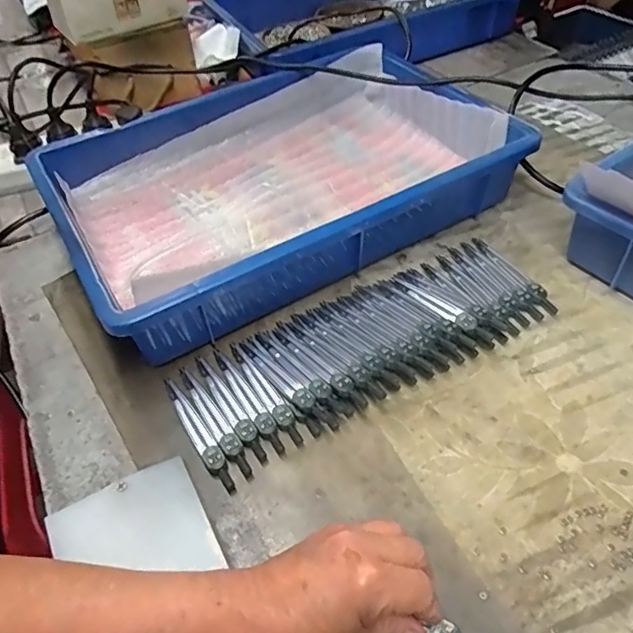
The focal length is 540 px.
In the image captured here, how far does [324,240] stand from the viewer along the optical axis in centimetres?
43.1

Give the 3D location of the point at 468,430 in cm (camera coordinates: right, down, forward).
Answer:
(11.1, 8.3, 38.9)

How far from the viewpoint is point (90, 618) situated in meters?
0.253

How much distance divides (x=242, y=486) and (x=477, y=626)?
0.166 metres

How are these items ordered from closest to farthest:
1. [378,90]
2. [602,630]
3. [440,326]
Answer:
1. [602,630]
2. [440,326]
3. [378,90]

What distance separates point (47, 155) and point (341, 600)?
48.5cm

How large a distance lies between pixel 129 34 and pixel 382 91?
0.318m

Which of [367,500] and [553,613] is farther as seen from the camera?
[367,500]

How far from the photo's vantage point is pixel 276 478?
0.370 metres

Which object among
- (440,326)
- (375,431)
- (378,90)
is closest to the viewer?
(375,431)

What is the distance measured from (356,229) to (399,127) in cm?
26.4

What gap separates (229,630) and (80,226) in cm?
38.5

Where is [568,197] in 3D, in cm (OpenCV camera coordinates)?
(20.8, -9.8, 44.2)

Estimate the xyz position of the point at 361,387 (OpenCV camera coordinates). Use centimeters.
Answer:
(3.4, 5.3, 40.3)

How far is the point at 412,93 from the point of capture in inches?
23.44

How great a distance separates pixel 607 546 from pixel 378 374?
182 millimetres

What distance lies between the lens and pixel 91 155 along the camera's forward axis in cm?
55.5

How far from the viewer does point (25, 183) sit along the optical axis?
0.602 metres

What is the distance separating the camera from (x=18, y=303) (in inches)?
19.40

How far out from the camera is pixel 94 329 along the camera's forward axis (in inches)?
18.07

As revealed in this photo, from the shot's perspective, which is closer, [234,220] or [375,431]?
[375,431]

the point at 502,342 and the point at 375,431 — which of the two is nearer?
the point at 375,431

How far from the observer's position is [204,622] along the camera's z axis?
256 millimetres
